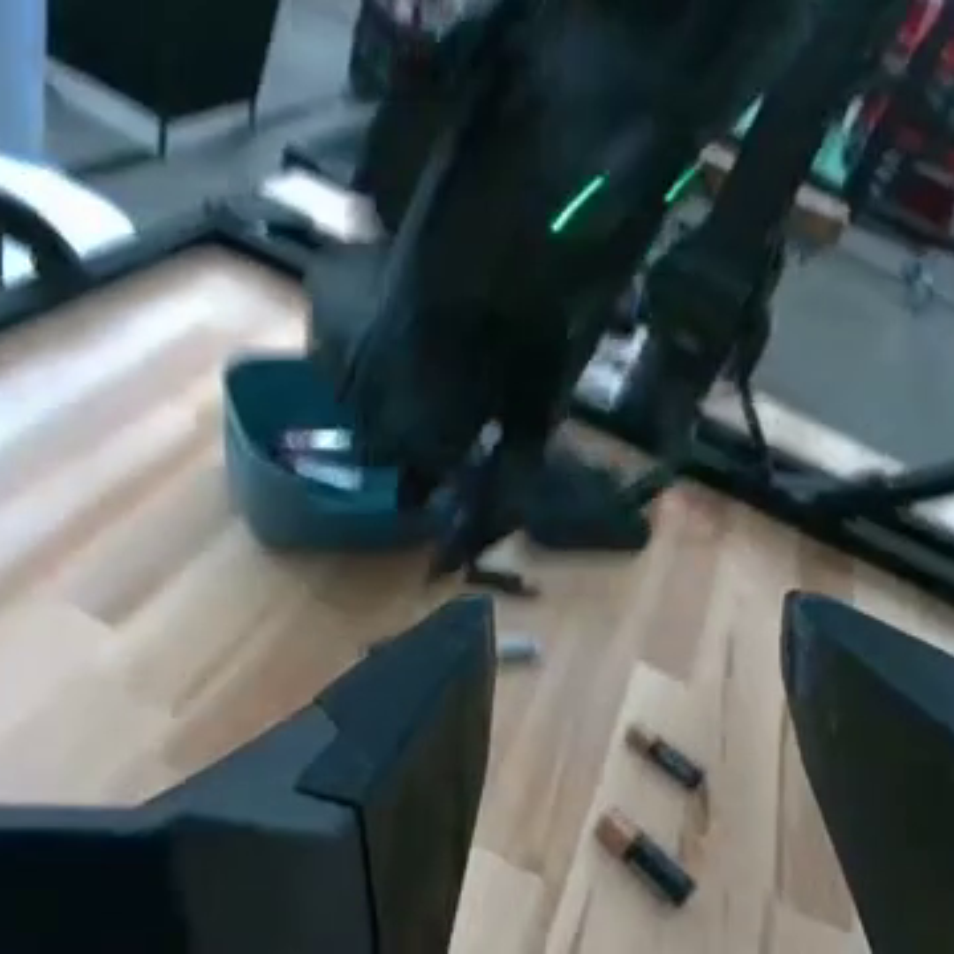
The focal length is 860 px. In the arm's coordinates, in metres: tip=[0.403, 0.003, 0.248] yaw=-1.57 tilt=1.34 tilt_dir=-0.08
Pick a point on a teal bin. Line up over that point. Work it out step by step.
Teal bin: at (306, 515)
Spot straight below the gripper: below the image
Error right in the image ≈ -0.077 m
Error up in the image ≈ 0.268 m
Image right, in the arm's axes = (cos(yaw), sin(yaw)) = (cos(-1.57), sin(-1.57)) = (0.001, -1.000)
Image up, in the arm's axes = (-sin(yaw), cos(yaw)) = (1.000, 0.001)
Move = error right × image right + error up × image up = -0.077 × (0.001, -1.000) + 0.268 × (1.000, 0.001) = (0.268, 0.077) m
New position = tip + move = (0.403, 0.003) + (0.268, 0.077) = (0.671, 0.080) m
Distance to move = √(0.268² + 0.077²) = 0.279 m
Lined up before moving (within 0.02 m)? 0.279 ≥ 0.02, so no
